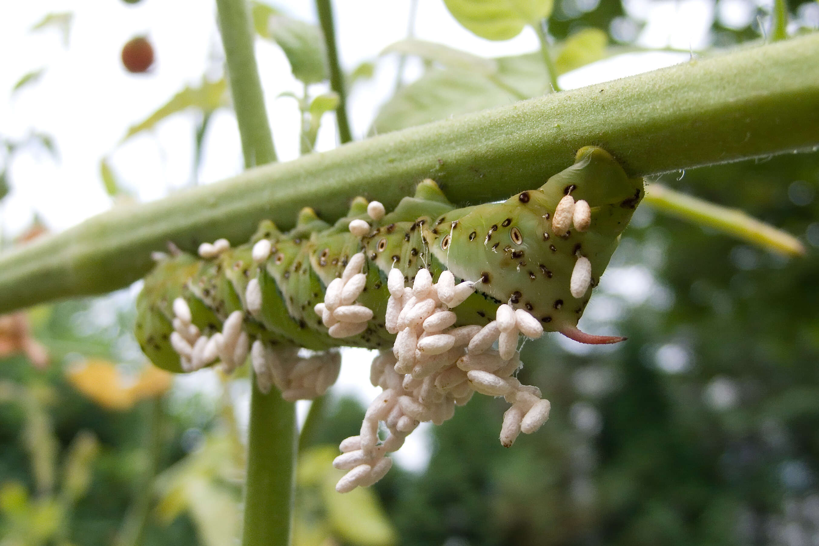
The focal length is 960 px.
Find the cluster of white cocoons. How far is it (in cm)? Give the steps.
Location: (438, 372)
Opposite edges: (337, 484), (509, 306)
Size in pixels = sqrt((509 - 337)^2 + (484 - 306)^2) = 248 px
Actual size: about 3.1 cm
Depth = focal length * actual size / size in pixels = 960 * 3.1 / 248 = 12.0 cm
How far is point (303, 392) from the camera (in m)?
0.136
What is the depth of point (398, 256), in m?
0.131
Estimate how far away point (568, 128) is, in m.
0.112
